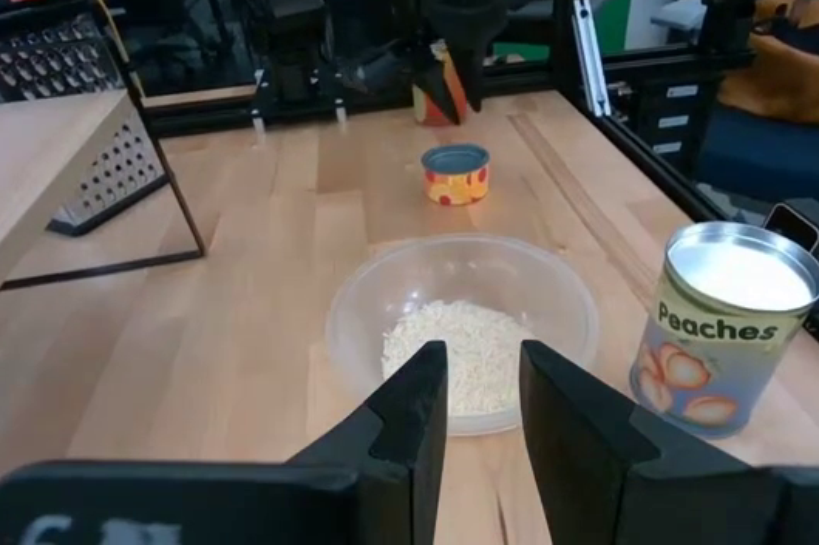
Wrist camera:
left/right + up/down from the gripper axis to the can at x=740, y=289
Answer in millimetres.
Right: 126 mm / down: 27 mm
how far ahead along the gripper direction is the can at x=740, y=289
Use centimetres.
~10.9 cm
